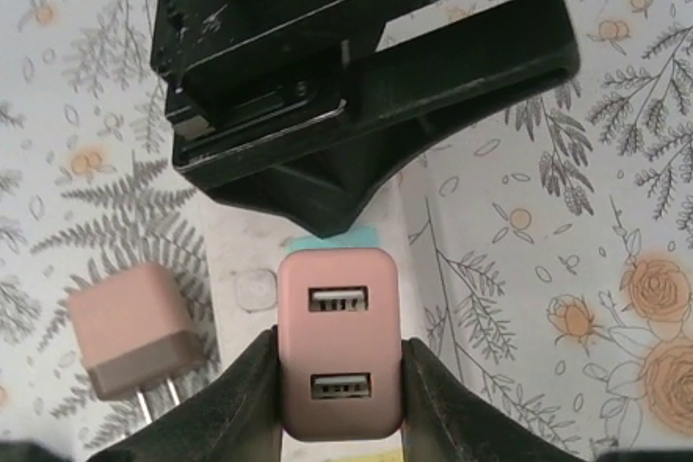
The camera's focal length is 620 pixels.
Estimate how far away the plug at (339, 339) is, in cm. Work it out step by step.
Actual size ~ 3.9 cm
Endpoints: (337, 249), (342, 440)
Size in the image = sqrt((342 - 337)**2 + (440 - 249)**2) = 191 px
Depth = focal length * actual size / size in the image = 620 * 3.9 / 191 = 12.7 cm
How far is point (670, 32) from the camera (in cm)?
28.1
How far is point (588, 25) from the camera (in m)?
0.28
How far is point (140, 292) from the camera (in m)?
0.24
